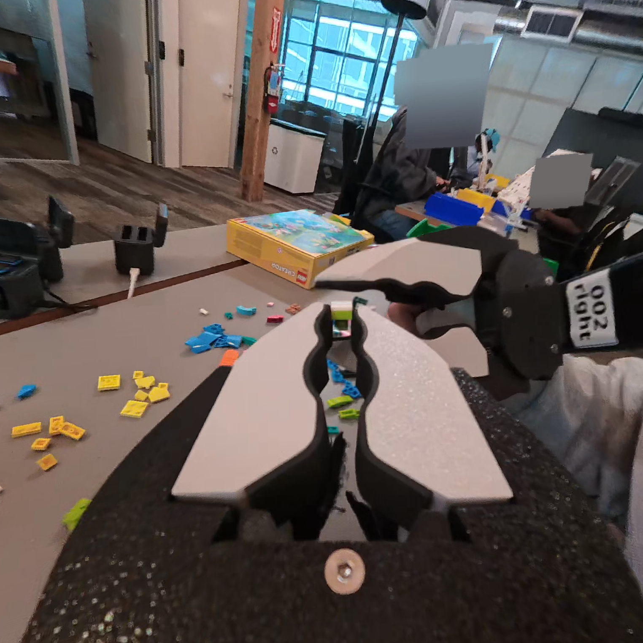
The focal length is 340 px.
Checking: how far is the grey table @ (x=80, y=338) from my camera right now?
37.4 cm
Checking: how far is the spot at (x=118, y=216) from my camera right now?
260.7 cm
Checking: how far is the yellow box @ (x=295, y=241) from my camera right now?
60.3 cm
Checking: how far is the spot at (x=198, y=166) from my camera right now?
466.6 cm
